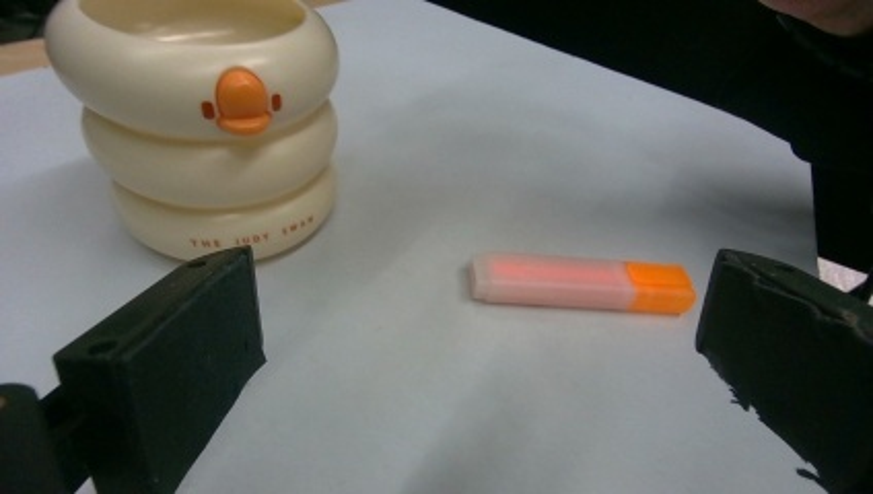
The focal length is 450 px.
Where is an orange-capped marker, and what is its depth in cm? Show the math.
Position in the image: (513, 278)
Opposite edges: (472, 276), (691, 290)
Size in pixels = √((691 - 472)² + (290 - 276)²) = 219 px
Physical size ≈ 11.3 cm
Distance from the camera = focal length × physical size / size in pixels = 450 × 11.3 / 219 = 23.2 cm
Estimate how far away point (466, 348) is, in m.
0.197
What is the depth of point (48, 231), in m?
0.205
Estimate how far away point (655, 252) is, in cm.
27.0
